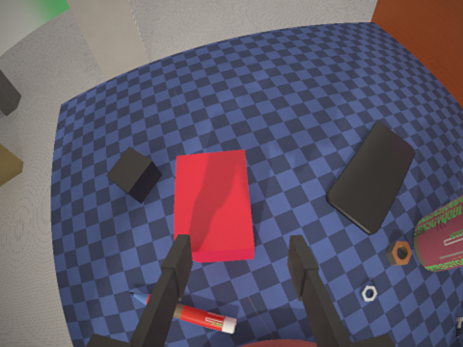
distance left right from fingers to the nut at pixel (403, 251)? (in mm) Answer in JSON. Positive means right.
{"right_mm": 184}
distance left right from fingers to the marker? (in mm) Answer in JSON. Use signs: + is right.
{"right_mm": -42}
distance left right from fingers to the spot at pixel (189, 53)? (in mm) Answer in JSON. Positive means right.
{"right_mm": -93}
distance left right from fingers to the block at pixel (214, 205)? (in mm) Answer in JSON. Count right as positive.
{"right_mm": -18}
